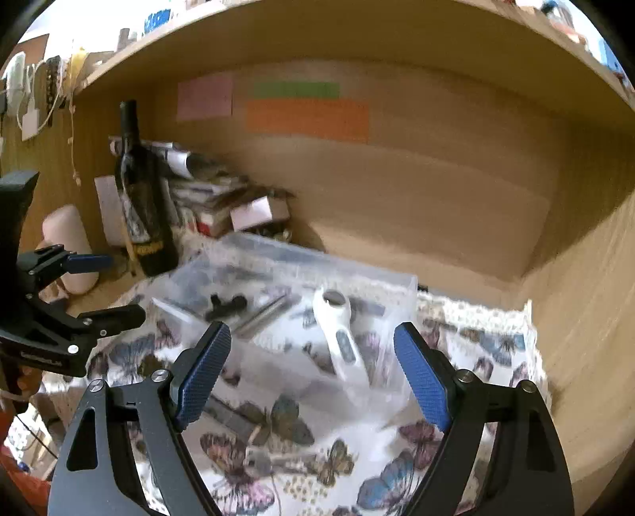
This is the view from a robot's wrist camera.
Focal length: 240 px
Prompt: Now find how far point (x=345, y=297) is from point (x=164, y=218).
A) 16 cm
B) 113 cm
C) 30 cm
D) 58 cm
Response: C) 30 cm

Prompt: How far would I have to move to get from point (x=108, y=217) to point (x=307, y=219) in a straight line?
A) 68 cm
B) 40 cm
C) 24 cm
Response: B) 40 cm

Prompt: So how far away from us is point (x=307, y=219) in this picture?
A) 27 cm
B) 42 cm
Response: B) 42 cm

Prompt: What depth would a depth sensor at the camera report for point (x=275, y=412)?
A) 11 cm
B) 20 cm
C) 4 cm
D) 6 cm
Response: B) 20 cm

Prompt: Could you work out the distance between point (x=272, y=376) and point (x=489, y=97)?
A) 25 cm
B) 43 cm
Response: B) 43 cm

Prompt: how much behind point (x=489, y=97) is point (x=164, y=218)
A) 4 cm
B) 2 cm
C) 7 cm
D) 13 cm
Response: D) 13 cm

